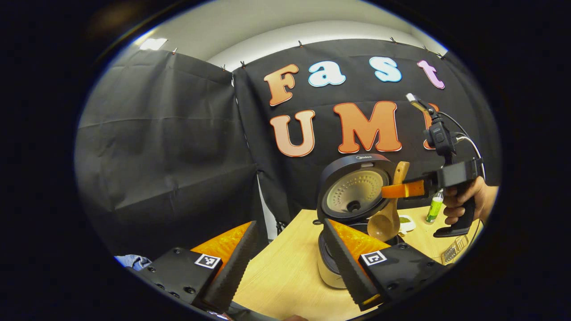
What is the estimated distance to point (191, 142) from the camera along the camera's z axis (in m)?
0.637

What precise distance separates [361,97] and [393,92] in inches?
8.52

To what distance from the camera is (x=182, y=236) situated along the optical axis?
483mm

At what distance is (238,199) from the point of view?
2.994 ft

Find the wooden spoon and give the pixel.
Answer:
(387,221)

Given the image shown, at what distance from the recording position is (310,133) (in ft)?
2.712

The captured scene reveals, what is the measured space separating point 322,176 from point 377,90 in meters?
0.703

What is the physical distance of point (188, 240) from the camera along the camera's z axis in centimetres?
51.0

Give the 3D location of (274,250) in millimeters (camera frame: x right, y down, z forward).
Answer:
(-45, 415, 484)

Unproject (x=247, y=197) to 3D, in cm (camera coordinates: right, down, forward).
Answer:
(-28.0, 29.4, 100.6)

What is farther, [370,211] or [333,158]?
[333,158]

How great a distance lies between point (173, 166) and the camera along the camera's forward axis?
0.521 m

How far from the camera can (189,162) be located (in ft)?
2.017

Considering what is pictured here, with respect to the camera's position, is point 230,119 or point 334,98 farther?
point 230,119

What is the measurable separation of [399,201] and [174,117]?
1385 millimetres

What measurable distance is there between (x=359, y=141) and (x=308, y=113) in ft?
1.149

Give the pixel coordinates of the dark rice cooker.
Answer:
[332,268]

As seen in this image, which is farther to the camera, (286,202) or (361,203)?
(286,202)

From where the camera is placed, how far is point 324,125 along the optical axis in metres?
0.775
